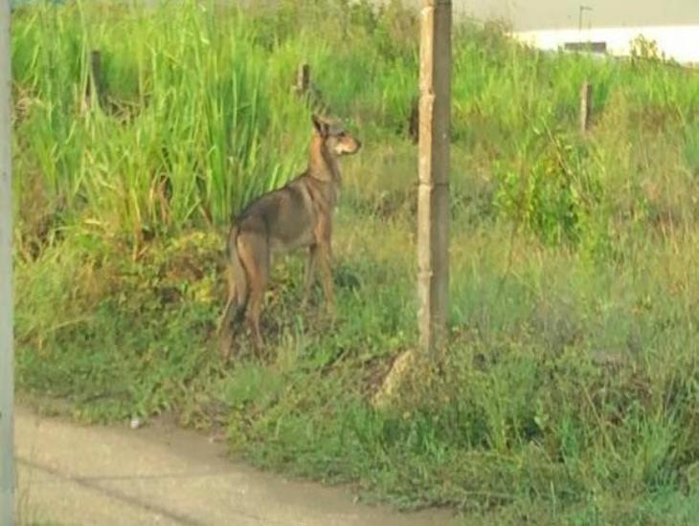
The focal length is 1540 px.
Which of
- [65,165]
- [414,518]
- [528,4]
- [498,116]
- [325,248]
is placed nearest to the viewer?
[414,518]

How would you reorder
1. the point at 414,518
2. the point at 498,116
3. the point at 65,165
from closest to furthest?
the point at 414,518, the point at 65,165, the point at 498,116

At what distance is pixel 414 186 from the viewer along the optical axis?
12.4 meters

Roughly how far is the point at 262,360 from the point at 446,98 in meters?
1.79

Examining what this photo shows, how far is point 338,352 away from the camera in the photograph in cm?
791

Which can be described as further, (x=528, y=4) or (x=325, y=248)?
(x=528, y=4)

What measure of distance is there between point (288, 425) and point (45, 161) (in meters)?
3.94

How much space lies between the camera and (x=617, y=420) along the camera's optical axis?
21.5 ft

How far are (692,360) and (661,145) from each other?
6823 mm

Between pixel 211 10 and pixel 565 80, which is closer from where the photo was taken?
pixel 211 10

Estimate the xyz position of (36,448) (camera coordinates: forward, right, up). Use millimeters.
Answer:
(7383, -1499, -888)

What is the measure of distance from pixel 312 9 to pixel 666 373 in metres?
16.0

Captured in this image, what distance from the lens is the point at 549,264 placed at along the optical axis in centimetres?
875

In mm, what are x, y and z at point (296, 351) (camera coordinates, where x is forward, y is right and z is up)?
(7902, -273, -455)

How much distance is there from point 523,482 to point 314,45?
1227cm

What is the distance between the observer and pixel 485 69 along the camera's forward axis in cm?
1812

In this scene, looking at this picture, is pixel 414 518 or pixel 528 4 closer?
pixel 414 518

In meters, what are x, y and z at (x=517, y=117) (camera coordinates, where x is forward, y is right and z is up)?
(15.18, 1.66, 1.44)

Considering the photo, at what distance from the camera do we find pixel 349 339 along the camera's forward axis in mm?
7984

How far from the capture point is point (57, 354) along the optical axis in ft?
28.5

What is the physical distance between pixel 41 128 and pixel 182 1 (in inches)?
53.8

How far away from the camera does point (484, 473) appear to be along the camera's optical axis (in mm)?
6410

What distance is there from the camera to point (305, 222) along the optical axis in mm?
8602
